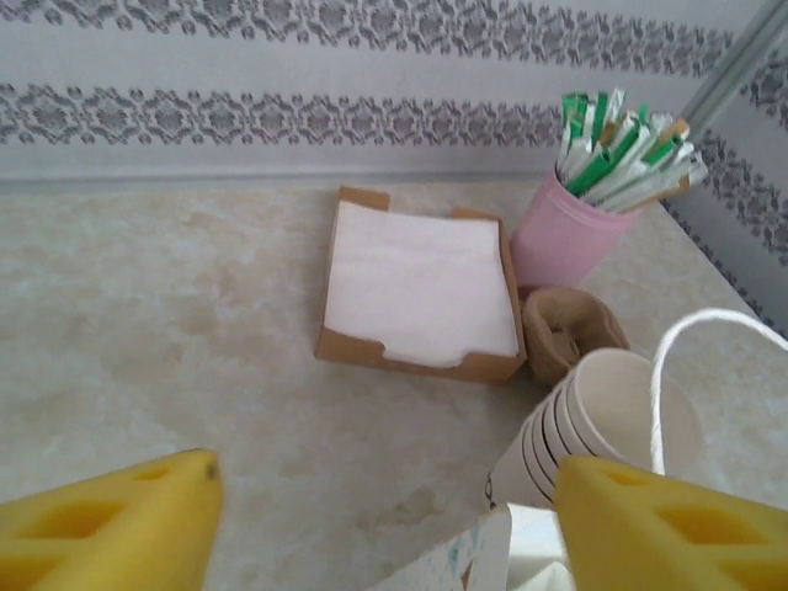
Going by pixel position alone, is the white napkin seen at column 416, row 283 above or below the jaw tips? above
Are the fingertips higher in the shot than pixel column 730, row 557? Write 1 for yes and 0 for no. 1
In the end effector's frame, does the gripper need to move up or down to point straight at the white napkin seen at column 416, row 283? down
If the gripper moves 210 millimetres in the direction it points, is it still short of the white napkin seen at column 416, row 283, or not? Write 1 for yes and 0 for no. 1
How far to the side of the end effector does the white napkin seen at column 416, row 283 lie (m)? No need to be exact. right by 0.03 metres
